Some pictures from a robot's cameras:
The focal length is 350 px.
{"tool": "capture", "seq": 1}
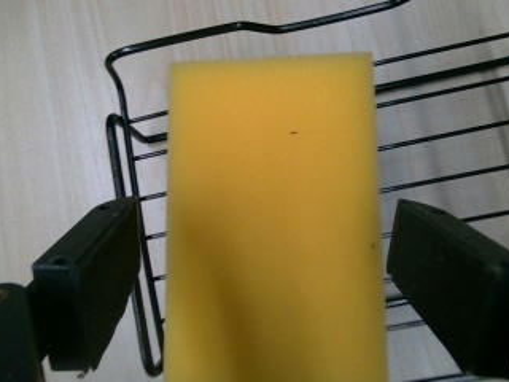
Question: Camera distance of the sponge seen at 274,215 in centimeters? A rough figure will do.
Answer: 11cm.

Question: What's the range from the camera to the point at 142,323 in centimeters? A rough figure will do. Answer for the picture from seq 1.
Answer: 13cm.

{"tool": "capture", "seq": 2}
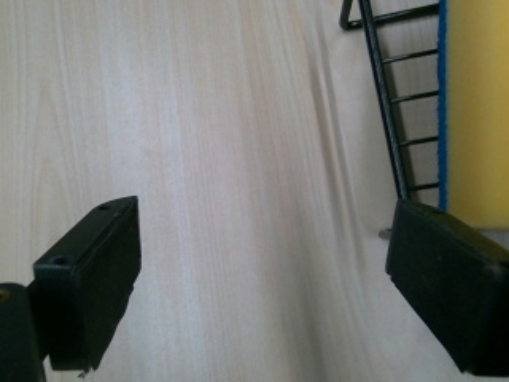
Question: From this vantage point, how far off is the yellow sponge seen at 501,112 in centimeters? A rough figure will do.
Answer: 11cm.

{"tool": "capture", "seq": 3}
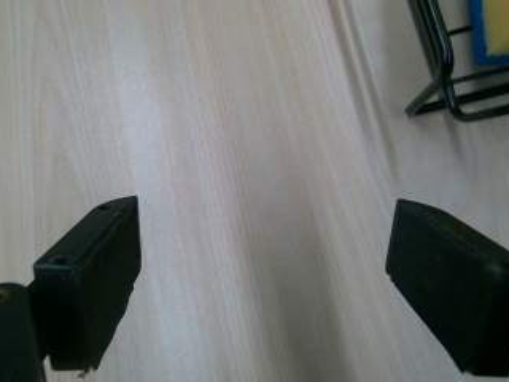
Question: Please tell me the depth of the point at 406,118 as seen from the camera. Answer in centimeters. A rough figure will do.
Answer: 16cm.

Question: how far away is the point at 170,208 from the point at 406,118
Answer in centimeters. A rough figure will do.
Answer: 12cm.

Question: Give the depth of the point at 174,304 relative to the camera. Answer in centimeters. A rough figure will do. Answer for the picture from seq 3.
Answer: 16cm.

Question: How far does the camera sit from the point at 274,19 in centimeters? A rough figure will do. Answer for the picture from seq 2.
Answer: 18cm.

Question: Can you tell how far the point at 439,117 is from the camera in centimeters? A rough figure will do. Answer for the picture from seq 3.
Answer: 16cm.

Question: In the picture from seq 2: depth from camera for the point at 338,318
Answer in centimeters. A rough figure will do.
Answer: 16cm.

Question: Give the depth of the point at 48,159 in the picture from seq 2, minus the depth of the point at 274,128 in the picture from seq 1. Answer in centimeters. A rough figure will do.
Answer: 8cm.

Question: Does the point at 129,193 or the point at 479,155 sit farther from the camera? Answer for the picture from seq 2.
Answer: The point at 129,193.

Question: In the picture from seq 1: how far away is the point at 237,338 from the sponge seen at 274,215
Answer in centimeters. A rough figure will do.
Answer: 4cm.

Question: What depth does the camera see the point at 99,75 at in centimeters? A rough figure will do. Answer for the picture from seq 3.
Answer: 18cm.

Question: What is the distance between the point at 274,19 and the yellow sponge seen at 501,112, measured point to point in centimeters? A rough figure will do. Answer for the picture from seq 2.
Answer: 12cm.

